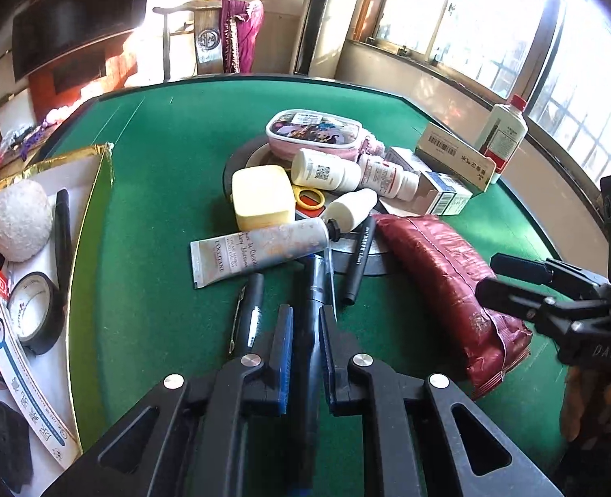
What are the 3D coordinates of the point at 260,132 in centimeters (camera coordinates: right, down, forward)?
(-5.7, -14.8, 29.2)

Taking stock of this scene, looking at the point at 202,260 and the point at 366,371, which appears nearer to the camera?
the point at 366,371

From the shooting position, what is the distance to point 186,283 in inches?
5.95

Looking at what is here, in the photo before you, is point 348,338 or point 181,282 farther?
point 181,282

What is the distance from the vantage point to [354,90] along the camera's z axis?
53.9 cm

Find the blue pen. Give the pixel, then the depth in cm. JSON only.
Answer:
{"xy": [311, 314], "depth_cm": 14.0}

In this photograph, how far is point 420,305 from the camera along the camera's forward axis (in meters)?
0.175

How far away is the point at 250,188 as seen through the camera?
187 millimetres

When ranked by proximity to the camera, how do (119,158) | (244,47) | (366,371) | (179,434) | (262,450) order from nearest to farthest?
(179,434)
(366,371)
(262,450)
(119,158)
(244,47)

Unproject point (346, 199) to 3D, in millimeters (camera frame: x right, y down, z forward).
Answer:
(32, -38, 188)

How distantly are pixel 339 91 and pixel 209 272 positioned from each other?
21.14 inches

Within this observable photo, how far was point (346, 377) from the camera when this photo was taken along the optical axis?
7.2 centimetres

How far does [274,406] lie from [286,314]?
0.158 ft

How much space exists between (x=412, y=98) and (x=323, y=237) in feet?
5.114

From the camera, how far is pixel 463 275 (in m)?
0.156

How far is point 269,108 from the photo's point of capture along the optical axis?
0.352 m

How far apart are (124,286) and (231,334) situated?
0.281 feet

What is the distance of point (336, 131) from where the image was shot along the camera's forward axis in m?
0.229
